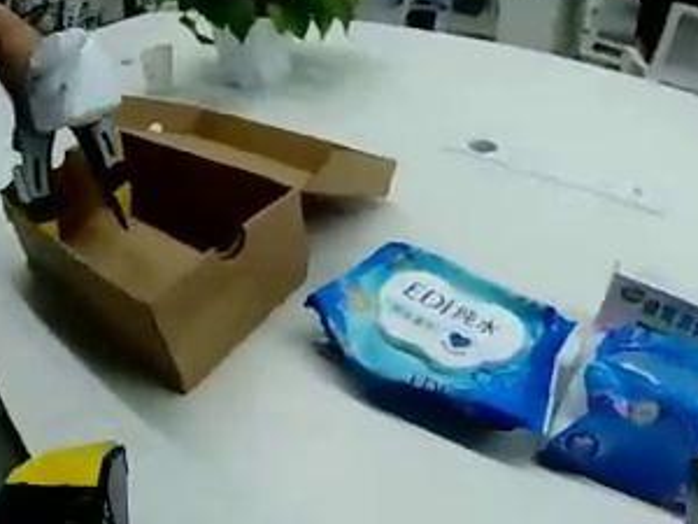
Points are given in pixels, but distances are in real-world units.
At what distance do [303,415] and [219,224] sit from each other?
20.8 centimetres

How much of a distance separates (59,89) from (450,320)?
33.1 cm

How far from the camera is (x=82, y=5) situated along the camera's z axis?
4.698 metres

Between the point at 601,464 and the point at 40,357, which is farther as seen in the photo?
the point at 40,357

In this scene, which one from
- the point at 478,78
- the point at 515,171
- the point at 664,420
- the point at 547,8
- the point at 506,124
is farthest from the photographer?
the point at 547,8

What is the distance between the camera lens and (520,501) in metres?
0.258

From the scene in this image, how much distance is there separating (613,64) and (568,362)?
3.046m

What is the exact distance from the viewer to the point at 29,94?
11.97 inches

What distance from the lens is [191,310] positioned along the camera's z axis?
12.27 inches

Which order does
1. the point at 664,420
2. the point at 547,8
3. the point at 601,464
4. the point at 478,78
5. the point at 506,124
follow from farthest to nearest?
1. the point at 547,8
2. the point at 478,78
3. the point at 506,124
4. the point at 601,464
5. the point at 664,420

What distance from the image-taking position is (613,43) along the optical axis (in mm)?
2531

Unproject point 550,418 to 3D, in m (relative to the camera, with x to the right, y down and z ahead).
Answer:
(0.118, 0.096, 0.268)

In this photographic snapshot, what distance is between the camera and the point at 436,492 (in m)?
0.270

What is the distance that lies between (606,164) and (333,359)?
1.524 ft

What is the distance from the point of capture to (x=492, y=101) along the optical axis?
0.761 meters

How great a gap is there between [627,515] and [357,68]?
2.848 feet

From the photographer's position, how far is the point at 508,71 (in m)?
0.901

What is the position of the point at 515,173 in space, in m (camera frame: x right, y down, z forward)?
(0.200, -0.106, 0.565)

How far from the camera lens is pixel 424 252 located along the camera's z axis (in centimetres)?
38.7

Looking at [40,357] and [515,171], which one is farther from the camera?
[515,171]

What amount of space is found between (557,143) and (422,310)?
16.61 inches

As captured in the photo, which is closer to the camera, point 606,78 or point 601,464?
point 601,464

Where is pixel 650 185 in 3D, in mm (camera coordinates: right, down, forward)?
(383, -94, 540)
